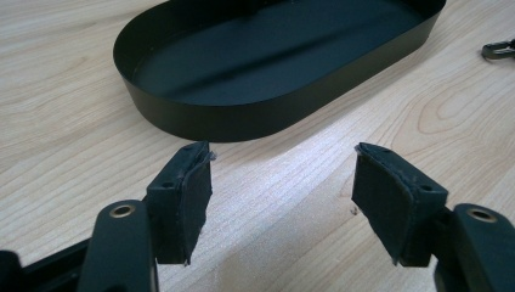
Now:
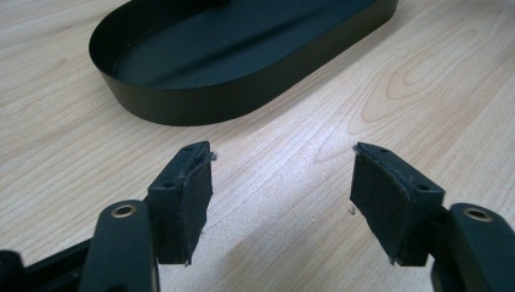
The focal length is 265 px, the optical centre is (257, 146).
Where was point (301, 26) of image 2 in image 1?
[330, 44]
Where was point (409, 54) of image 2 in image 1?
[443, 85]
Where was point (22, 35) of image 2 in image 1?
[46, 29]
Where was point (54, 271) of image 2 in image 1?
on the gripper
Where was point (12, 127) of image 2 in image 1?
[27, 125]
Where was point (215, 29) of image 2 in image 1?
[241, 40]
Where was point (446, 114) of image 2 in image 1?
[482, 156]
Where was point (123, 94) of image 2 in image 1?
[144, 103]
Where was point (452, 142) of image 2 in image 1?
[489, 188]
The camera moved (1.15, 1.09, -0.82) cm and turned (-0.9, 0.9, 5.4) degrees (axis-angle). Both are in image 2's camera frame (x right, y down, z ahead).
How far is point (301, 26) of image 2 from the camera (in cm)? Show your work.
In image 1: (330, 44)
Lens distortion: small
With the camera's turn undone = (330, 44) rotated by (0.9, -0.9, -5.4) degrees = (316, 33)
Parallax in x = 316 - 301 = 15 px
Pixels from centre = 316 - 257 = 59 px
Depth = (focal length * move right - pixels from centre * move ahead) / parallax = (265 * 1.15 - 59 * (-0.82)) / 15 = (304.75 - (-48.38)) / 15 = 353.13 / 15 = 23.5 cm
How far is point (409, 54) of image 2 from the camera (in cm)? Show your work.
In image 1: (443, 85)
Lens distortion: small
With the camera's turn undone = (443, 85) rotated by (0.9, -0.9, -5.4) degrees = (431, 64)
Parallax in x = 431 - 409 = 22 px
Pixels from centre = 431 - 257 = 174 px
Depth = (focal length * move right - pixels from centre * move ahead) / parallax = (265 * 1.15 - 174 * (-0.82)) / 22 = (304.75 - (-142.68)) / 22 = 447.43 / 22 = 20.3 cm
